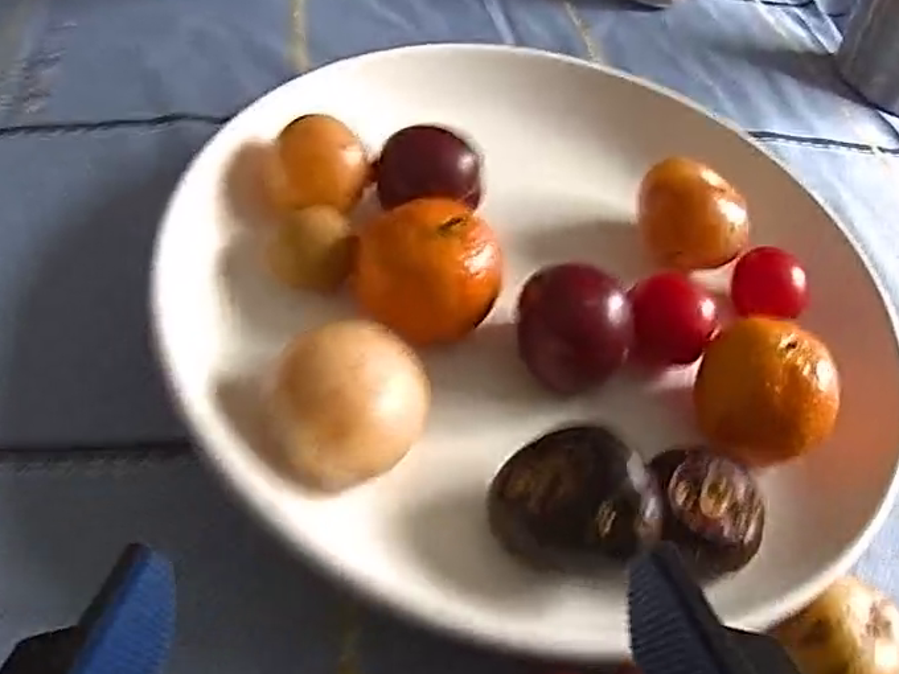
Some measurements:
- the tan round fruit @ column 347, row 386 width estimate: 4 centimetres
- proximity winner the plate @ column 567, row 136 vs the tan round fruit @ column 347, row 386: The tan round fruit
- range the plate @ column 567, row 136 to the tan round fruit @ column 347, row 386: 18 centimetres
